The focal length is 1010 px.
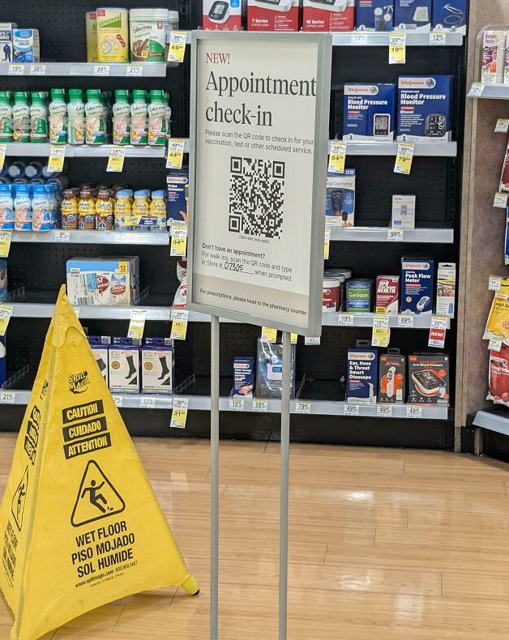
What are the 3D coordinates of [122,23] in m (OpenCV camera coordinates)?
(-0.61, -1.37, 4.62)

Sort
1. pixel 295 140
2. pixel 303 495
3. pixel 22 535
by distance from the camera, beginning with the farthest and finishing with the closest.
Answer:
1. pixel 303 495
2. pixel 22 535
3. pixel 295 140

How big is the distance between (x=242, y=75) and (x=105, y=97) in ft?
8.27

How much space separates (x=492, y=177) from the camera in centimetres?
455

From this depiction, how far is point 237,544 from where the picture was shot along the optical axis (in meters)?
3.78

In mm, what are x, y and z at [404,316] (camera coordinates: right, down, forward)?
(693, -17, 4670)

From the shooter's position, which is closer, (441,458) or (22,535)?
(22,535)

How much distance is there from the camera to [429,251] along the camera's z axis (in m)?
4.99

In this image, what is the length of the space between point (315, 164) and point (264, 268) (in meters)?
0.30

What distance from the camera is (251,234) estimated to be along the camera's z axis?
2405 mm

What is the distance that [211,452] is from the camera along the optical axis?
2614mm

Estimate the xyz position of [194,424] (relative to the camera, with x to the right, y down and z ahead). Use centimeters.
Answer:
(-30, 51, 497)

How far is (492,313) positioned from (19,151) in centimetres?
233

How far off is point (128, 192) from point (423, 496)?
6.44ft

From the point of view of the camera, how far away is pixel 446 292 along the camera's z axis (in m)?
4.64

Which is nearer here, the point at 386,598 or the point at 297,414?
the point at 386,598

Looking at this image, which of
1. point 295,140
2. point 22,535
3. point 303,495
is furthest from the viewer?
point 303,495

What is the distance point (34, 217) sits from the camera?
186 inches

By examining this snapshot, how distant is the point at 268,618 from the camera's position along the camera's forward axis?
3.25 metres

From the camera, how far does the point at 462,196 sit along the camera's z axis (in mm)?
4560

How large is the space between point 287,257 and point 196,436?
278 cm

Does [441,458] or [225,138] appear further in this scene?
[441,458]

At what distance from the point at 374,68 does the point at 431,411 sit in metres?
1.67
